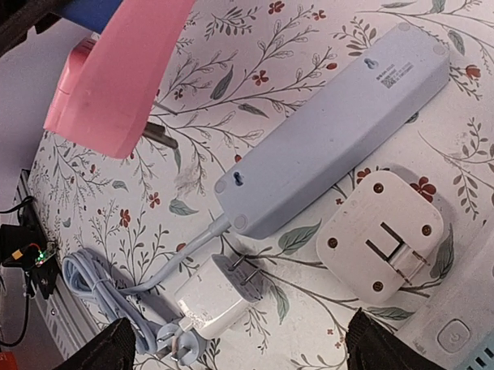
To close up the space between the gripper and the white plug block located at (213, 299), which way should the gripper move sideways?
left

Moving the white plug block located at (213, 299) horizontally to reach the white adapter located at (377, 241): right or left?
right

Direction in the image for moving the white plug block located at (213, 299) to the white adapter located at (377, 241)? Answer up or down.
up

